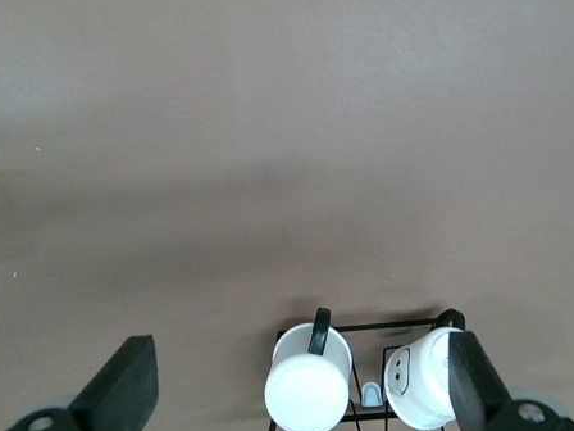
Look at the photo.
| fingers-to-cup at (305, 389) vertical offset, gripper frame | down: 213 mm |
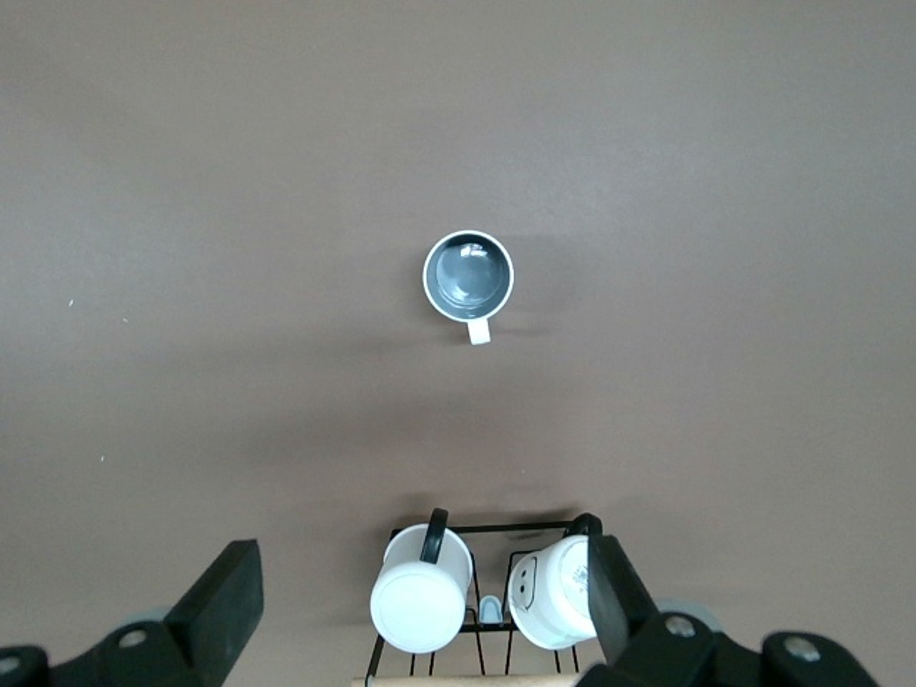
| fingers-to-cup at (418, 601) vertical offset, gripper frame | down: 210 mm |
